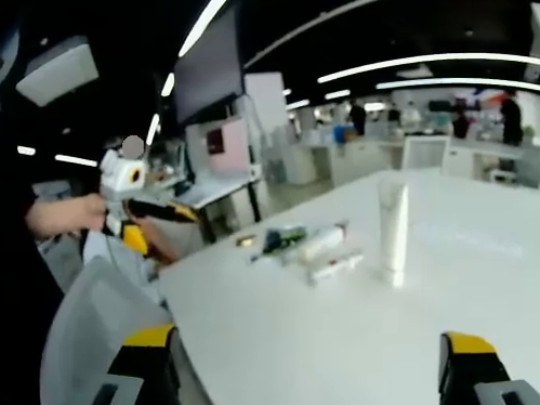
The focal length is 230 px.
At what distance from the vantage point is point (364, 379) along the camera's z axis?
19.6cm

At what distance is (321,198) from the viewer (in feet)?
2.93

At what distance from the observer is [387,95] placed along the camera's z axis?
4.46 meters

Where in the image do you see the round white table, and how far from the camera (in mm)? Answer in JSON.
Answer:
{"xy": [382, 368], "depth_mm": 200}

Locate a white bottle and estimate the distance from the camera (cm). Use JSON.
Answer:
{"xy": [318, 245], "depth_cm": 48.2}

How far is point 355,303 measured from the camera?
32.7 cm

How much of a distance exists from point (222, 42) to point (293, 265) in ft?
2.50

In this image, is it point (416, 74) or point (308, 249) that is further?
point (416, 74)

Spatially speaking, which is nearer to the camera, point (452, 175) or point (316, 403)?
point (316, 403)

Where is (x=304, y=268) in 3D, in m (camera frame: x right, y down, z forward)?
(0.072, 0.138, 0.468)

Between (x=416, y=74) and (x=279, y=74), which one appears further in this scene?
(x=279, y=74)

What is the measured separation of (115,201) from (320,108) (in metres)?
5.70

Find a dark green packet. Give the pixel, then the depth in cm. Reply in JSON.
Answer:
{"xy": [279, 239], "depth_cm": 61.8}

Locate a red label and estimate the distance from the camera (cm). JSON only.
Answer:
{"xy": [334, 268], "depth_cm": 40.0}

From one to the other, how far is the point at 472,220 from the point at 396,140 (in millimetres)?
2330

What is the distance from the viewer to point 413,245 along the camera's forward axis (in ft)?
1.43

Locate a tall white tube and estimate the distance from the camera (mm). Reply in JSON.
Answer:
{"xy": [392, 229], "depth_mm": 313}

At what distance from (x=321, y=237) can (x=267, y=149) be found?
4.22 metres

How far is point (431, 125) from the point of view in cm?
394.1

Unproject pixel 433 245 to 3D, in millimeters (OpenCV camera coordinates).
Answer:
(358, 89, 409)

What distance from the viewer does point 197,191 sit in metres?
0.92

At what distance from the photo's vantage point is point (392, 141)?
2407 millimetres
